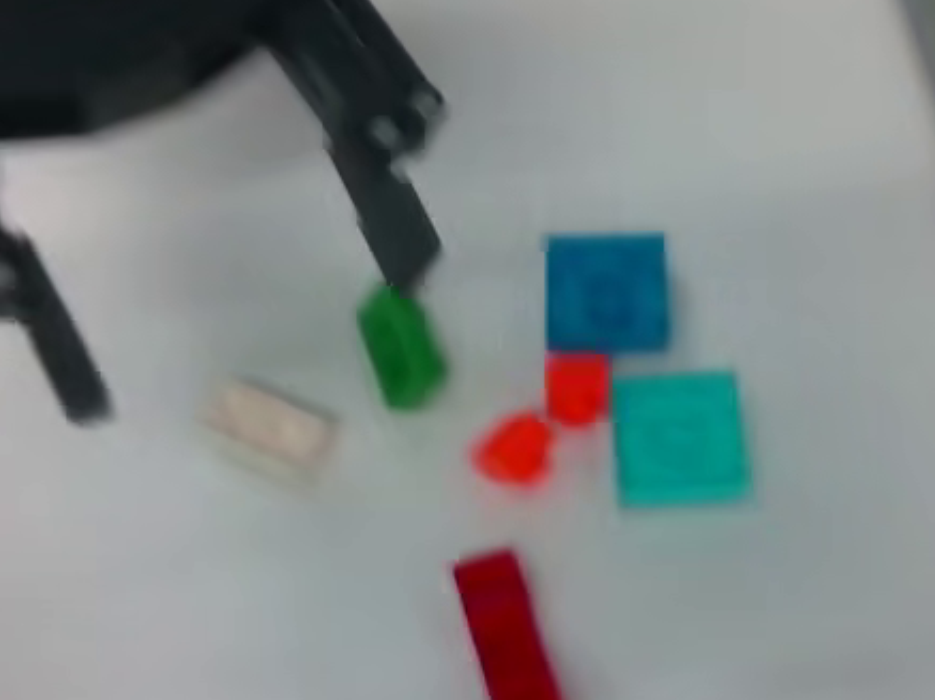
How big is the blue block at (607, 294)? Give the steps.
Physical span ≈ 3.2 cm
Opposite edges: (547, 294), (669, 294)
Span in pixels = 669 - 547 = 122 px
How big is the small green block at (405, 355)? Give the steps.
Physical span ≈ 3.3 cm
Opposite edges: (382, 288), (423, 405)
Span in pixels = sqrt((423 - 382)^2 + (405 - 288)^2) = 124 px
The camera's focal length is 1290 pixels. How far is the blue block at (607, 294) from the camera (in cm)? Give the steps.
Depth = focal length * physical span / span in pixels = 1290 * 3.2 / 122 = 33.8 cm
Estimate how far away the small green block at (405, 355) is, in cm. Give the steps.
Depth = focal length * physical span / span in pixels = 1290 * 3.3 / 124 = 34.3 cm
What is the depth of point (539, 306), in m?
0.348
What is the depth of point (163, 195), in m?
0.371
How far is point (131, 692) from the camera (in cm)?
30.8
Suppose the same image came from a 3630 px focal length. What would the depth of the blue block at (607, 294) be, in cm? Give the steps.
Depth = focal length * physical span / span in pixels = 3630 * 3.2 / 122 = 95.2 cm
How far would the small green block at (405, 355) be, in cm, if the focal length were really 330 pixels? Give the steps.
Depth = focal length * physical span / span in pixels = 330 * 3.3 / 124 = 8.8 cm
